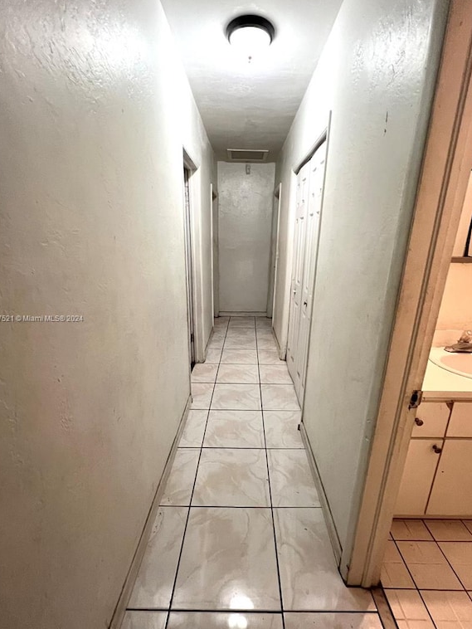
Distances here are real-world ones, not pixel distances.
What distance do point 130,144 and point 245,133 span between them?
8.28ft

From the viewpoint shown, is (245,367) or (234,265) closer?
(245,367)

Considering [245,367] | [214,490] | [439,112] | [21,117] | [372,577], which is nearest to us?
[21,117]

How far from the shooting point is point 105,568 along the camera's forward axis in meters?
0.94

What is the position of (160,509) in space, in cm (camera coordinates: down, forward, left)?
(105, 149, 40)

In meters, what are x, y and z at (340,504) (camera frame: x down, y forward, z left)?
(0.86, 1.25, -0.47)

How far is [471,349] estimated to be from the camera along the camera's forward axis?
1.54 metres

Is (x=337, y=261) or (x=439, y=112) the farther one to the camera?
(x=337, y=261)

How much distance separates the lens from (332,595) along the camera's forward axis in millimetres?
1130

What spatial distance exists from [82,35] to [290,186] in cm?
249

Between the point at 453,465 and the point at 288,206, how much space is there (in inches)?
105

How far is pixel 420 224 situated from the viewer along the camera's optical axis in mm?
783

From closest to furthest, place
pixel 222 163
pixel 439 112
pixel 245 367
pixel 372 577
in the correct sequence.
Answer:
pixel 439 112 < pixel 372 577 < pixel 245 367 < pixel 222 163

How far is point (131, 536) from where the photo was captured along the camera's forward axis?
1157 millimetres

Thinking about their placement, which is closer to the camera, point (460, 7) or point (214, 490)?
point (460, 7)

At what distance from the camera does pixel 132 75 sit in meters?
1.07

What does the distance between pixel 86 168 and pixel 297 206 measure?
2346 mm

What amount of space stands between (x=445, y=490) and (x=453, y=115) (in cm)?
158

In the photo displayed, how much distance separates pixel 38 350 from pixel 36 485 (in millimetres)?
295

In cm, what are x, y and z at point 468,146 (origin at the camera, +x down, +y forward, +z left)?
(-44, 73, -61)

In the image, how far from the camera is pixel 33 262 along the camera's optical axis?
601 millimetres

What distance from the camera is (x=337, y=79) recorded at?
4.69 ft

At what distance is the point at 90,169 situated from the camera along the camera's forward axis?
0.80m
